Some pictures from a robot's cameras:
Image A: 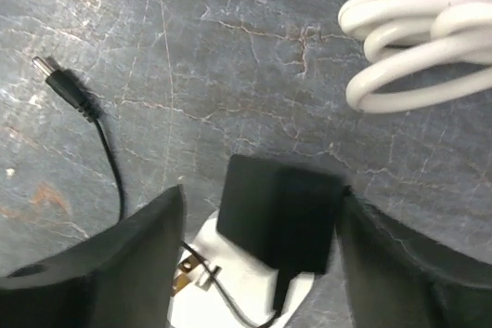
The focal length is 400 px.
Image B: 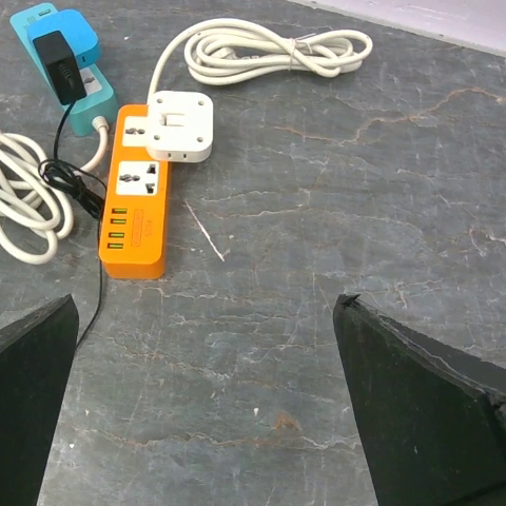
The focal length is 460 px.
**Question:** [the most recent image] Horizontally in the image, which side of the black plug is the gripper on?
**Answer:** right

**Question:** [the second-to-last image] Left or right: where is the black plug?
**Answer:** left

